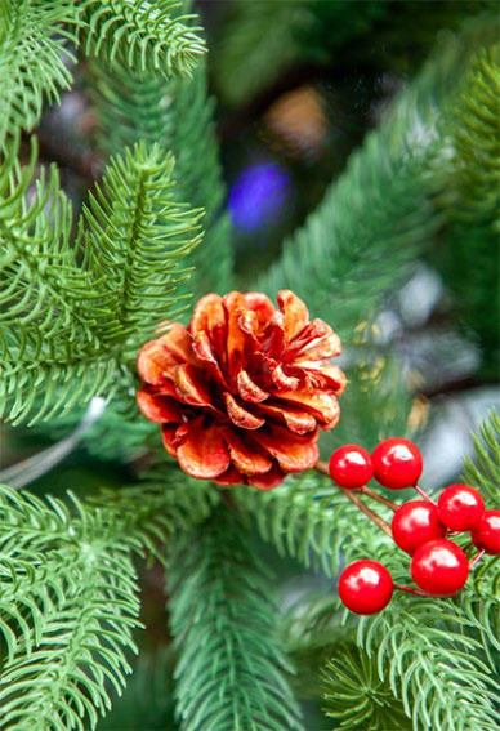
Which of the two, the pine cone seen at (242, 388) or the pine branch seen at (378, 203), is further from the camera?
the pine branch
From this vantage point, how far off is the red berry seen at (440, 567), in metres? A rough figure will do.
0.24 meters
Tell me if the pine cone seen at (242, 388) would slide into a 0.08 meters opening without touching the sides. (Y/N)
Y
how far away is the berry stem seen at (357, 500) from the camera in this shot
(in metres) A rough figure will do.
0.27 meters
